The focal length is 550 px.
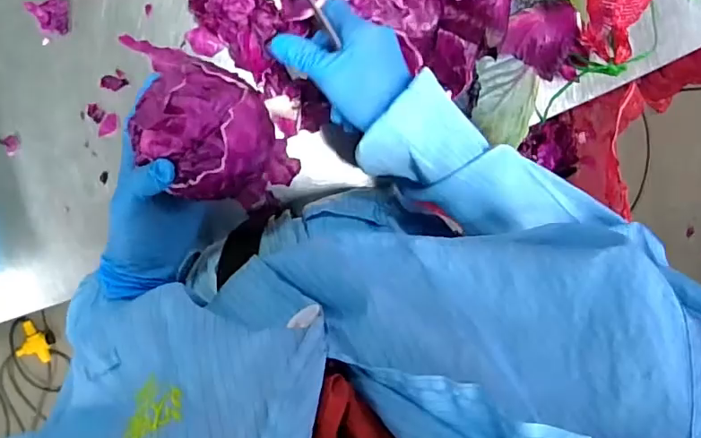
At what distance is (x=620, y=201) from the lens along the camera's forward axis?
0.75 m

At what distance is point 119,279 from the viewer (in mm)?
385

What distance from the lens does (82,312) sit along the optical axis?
1.284 ft

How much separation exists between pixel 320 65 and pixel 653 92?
1184 millimetres

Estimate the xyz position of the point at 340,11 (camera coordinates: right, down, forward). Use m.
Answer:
(-0.003, -0.158, 0.403)

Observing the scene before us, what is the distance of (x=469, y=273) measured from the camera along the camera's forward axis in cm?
30.1

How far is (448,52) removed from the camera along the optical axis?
20.14 inches

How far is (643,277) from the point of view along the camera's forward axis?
24.0cm

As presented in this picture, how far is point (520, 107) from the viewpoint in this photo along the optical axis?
56.0 centimetres

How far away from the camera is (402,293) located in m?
0.28

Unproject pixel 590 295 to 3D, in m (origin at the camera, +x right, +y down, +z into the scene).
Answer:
(0.119, 0.038, 0.250)

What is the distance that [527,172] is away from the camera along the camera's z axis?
413 mm

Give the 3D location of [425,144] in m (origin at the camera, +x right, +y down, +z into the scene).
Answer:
(0.054, -0.051, 0.389)
